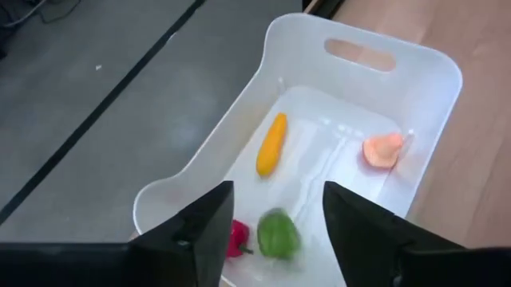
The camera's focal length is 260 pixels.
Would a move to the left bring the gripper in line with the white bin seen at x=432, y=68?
No

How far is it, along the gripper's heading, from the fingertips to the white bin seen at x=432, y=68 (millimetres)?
84 mm

